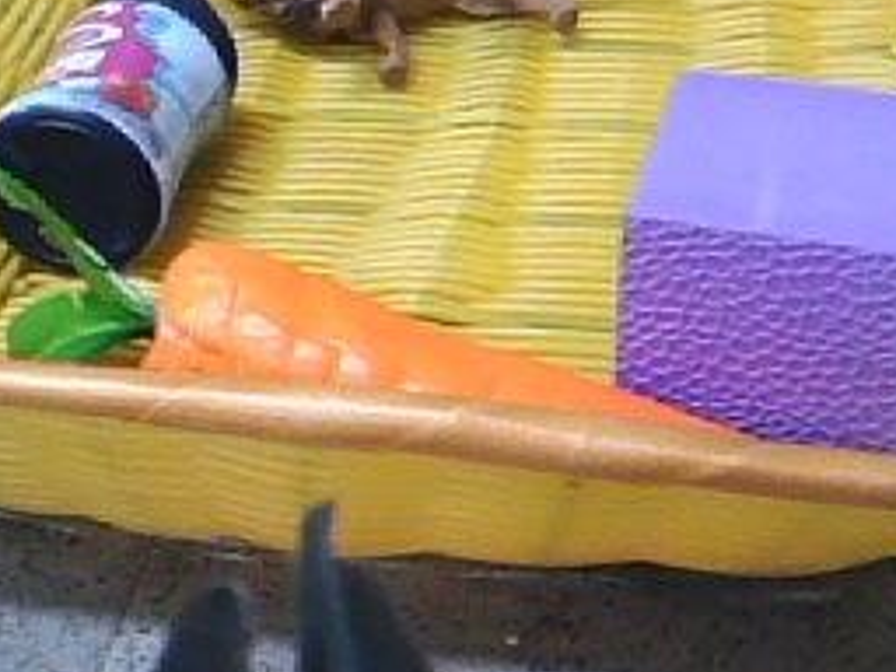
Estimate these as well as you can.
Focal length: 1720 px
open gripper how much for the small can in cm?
4.5 cm.

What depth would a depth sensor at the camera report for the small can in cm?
39.8 cm.

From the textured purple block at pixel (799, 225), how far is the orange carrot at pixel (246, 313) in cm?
10.6 cm.

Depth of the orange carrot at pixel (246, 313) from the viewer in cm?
34.3 cm.

